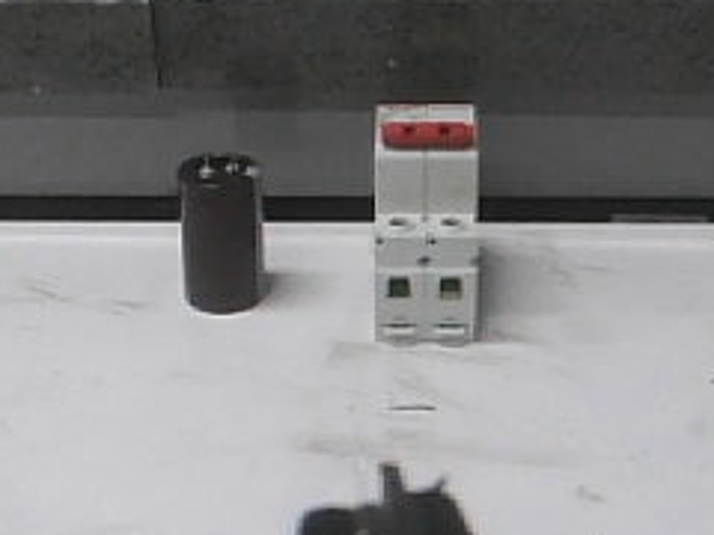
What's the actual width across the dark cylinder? 2.8cm.
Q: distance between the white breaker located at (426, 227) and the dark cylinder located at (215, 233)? 7.6cm.
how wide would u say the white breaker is 3.4cm.
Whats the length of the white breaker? 8.0cm.
